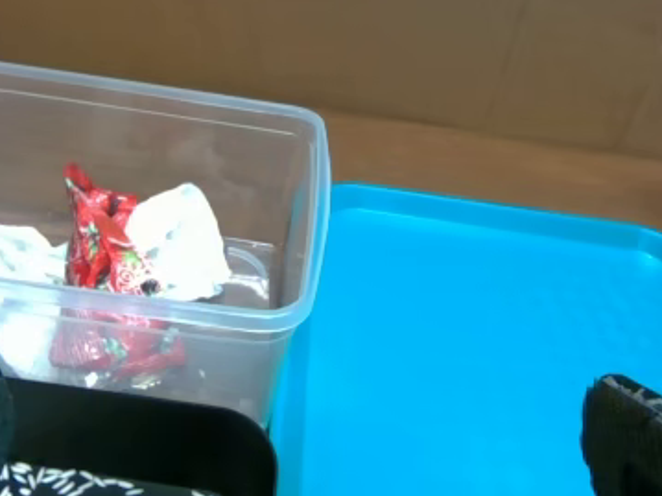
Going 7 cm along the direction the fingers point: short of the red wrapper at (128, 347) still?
Yes
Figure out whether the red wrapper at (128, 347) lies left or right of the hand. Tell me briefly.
Left, I think.
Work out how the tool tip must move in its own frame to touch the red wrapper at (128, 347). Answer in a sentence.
Go 6.2 cm to the left, 7.6 cm down and 9.9 cm forward.
